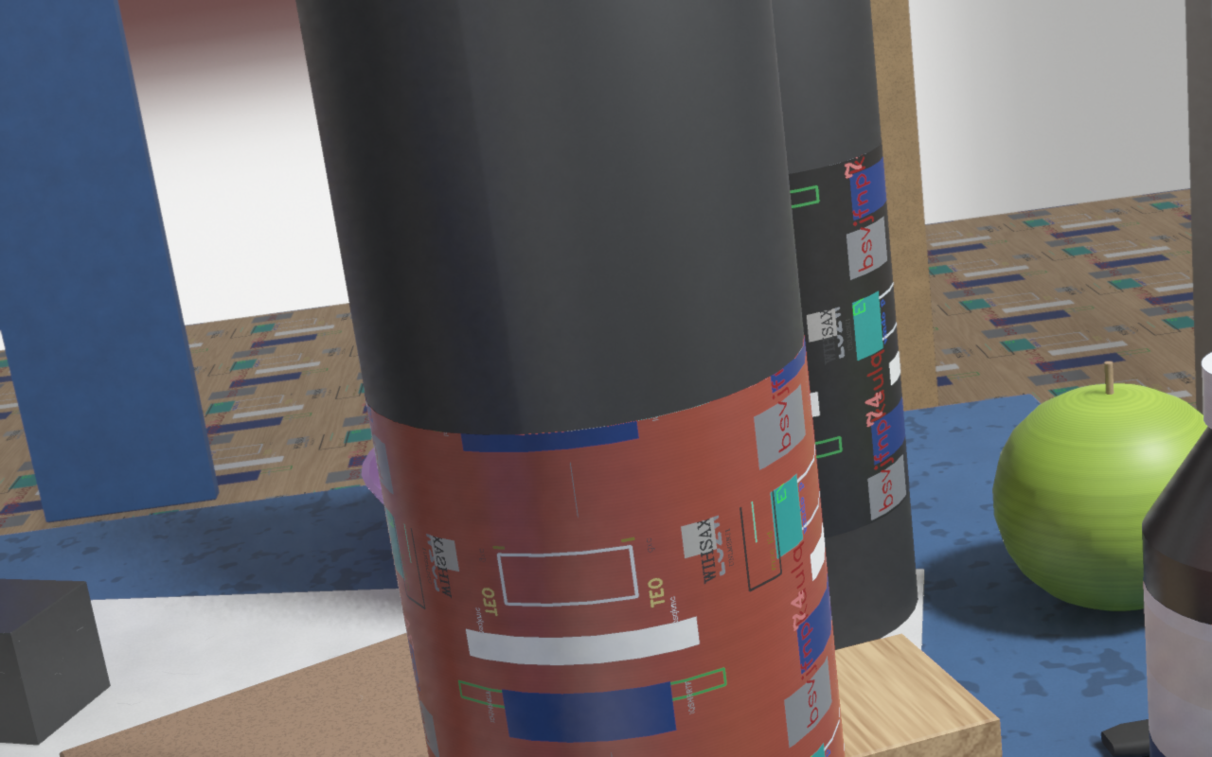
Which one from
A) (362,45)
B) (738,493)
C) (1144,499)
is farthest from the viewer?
(1144,499)

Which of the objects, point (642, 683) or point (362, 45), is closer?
point (362, 45)

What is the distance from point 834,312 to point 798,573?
196 mm

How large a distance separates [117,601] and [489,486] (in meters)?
0.397

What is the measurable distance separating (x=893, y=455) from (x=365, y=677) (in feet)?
0.586

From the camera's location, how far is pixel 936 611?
569 millimetres

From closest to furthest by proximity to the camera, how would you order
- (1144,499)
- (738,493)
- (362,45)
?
(362,45) → (738,493) → (1144,499)

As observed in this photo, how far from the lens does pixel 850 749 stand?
1.298 feet

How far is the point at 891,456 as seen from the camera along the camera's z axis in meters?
0.543

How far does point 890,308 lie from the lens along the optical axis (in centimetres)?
53.7

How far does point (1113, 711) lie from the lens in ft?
1.618

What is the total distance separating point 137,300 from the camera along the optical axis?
11.085ft

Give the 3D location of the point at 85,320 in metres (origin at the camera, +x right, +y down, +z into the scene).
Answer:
(-1.026, -0.115, 3.385)

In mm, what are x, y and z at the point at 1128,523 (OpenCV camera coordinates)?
(157, 44, 515)

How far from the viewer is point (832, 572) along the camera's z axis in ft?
1.760

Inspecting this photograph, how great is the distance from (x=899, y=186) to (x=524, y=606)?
2.614 meters

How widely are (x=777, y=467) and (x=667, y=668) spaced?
4.3cm

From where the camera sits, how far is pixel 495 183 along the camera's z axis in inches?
11.39

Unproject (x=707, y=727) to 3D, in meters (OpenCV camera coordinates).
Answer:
(0.019, 0.065, 0.322)

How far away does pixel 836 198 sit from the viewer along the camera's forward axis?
1.665 ft

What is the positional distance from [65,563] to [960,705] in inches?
17.11

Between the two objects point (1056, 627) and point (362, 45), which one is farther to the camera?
point (1056, 627)
